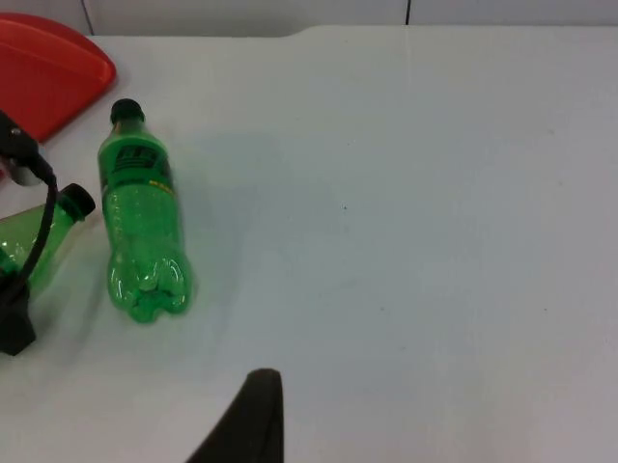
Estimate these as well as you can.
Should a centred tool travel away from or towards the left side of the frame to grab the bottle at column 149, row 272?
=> towards
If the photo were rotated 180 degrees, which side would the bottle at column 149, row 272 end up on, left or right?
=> right
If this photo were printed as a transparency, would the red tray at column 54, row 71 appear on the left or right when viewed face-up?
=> left
